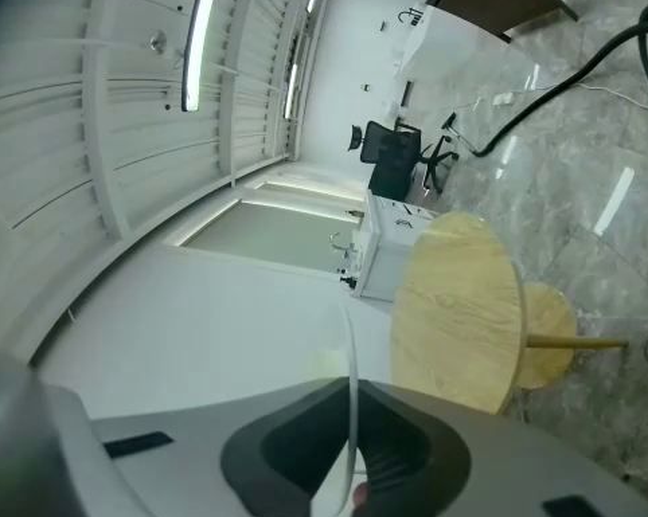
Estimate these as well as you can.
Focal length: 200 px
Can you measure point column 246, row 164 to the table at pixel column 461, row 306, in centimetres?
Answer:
I get 402.9 centimetres.
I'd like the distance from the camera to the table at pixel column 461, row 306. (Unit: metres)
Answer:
About 0.329 metres.
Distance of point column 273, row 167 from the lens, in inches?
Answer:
The depth is 169.0 inches.
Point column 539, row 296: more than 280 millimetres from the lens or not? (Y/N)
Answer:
Y
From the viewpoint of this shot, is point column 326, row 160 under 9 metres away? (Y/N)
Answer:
Y
